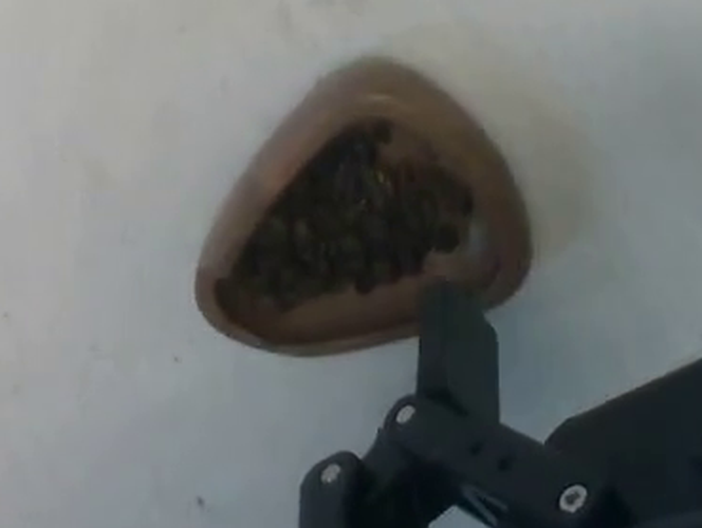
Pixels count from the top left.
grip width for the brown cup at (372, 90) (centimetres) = 9
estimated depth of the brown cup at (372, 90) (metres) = 0.29
